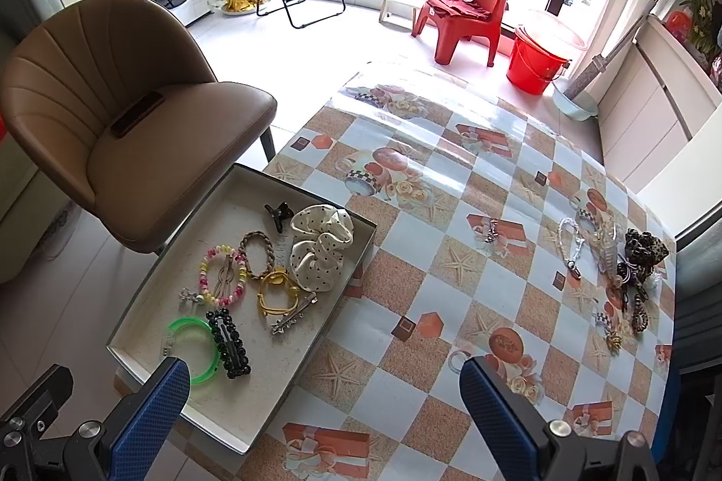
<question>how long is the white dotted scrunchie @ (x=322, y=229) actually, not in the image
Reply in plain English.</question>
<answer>The actual length of the white dotted scrunchie @ (x=322, y=229) is close to 9.8 cm.</answer>
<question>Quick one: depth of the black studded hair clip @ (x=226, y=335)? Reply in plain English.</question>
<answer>The camera's distance to the black studded hair clip @ (x=226, y=335) comes out to 33.8 cm.</answer>
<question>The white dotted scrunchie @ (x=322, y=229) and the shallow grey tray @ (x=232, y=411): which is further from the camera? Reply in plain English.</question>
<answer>Looking at the white dotted scrunchie @ (x=322, y=229) and the shallow grey tray @ (x=232, y=411), the one further back is the white dotted scrunchie.</answer>
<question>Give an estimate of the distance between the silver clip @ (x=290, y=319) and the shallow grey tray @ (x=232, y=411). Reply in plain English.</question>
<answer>The estimated distance from the shallow grey tray @ (x=232, y=411) to the silver clip @ (x=290, y=319) is 12.4 cm.</answer>
